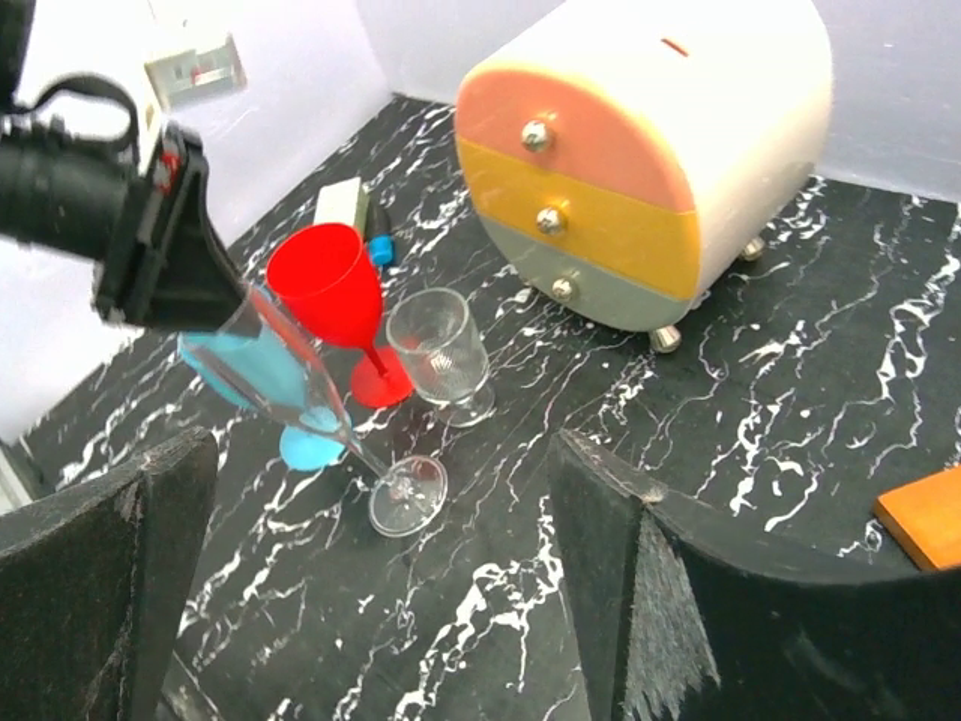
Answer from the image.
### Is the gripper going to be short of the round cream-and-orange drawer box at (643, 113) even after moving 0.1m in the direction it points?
yes

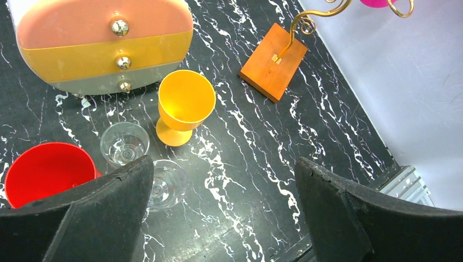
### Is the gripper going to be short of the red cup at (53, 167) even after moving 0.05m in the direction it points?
yes

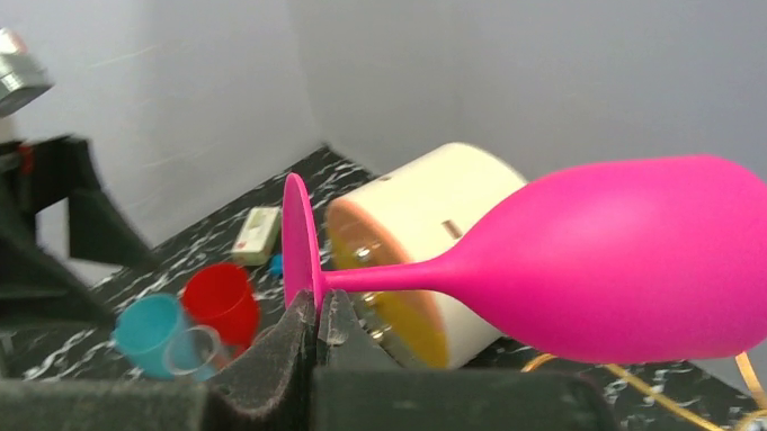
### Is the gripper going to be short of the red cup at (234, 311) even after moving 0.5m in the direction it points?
no

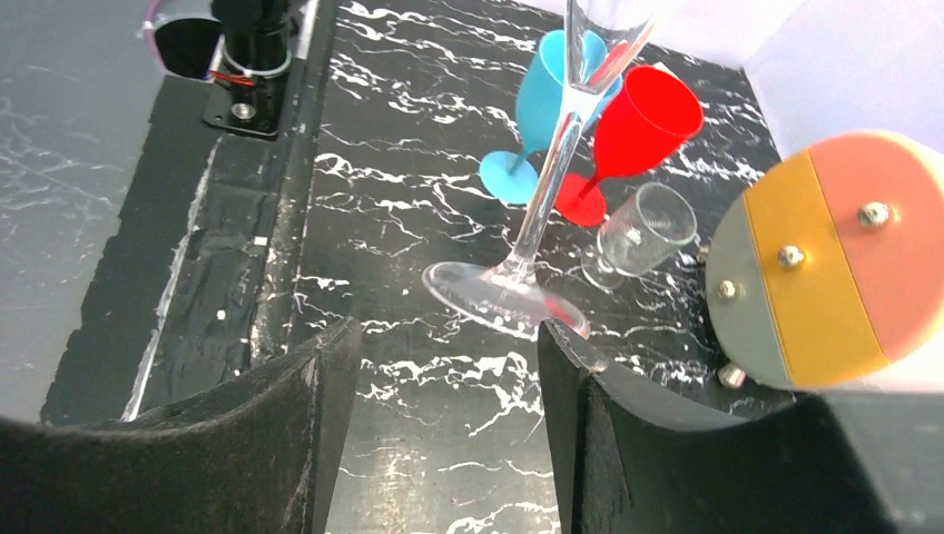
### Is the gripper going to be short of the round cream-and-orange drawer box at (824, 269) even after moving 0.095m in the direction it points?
yes

